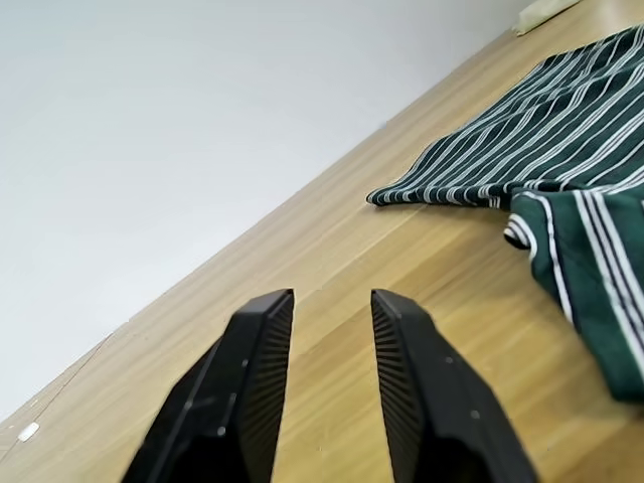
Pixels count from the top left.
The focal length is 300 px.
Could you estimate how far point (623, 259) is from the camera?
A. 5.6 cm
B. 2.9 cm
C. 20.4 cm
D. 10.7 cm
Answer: D
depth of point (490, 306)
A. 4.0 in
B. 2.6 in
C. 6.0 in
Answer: C
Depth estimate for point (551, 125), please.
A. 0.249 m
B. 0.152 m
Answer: A
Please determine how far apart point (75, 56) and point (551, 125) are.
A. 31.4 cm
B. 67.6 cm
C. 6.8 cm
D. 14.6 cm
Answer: B
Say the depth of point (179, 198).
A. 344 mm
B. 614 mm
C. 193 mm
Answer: B
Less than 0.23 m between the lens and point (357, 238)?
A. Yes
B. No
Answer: B
